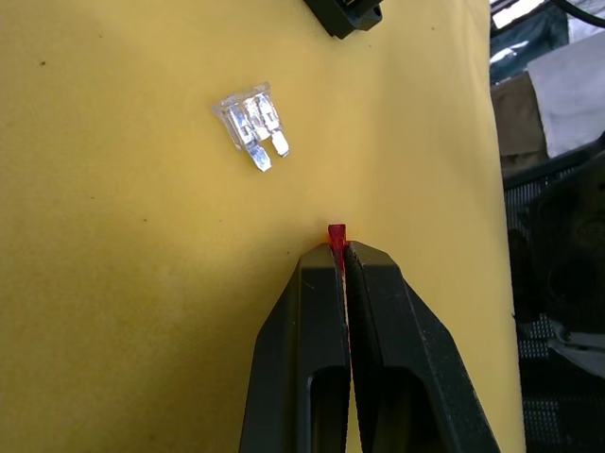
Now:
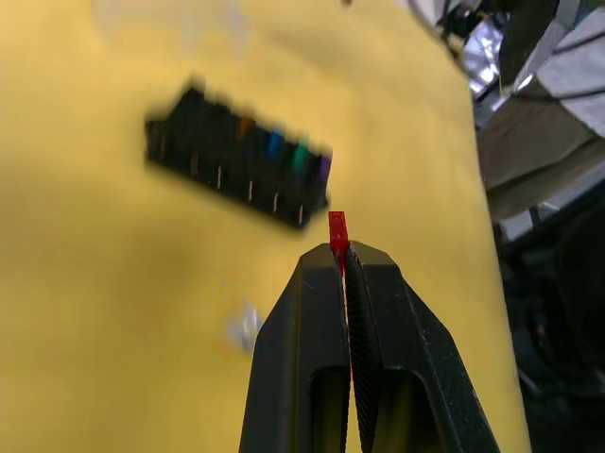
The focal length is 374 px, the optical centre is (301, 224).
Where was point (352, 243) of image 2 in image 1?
on the gripper
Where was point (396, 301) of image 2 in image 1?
on the gripper
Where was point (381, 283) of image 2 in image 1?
on the gripper
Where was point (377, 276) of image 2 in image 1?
on the gripper
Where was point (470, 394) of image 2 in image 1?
on the gripper
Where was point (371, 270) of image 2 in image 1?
on the gripper
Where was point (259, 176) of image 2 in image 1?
out of view
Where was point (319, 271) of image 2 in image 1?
on the gripper
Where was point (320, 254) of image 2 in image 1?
on the gripper
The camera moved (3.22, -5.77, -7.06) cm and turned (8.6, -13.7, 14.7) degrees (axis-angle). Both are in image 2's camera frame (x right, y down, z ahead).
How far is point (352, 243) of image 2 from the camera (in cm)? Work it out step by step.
Same point in image 1: it moves with the camera, so can't triangulate
Depth ≈ 9.7 cm
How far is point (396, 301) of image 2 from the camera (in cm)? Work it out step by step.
Same point in image 1: it moves with the camera, so can't triangulate
Depth ≈ 6.8 cm
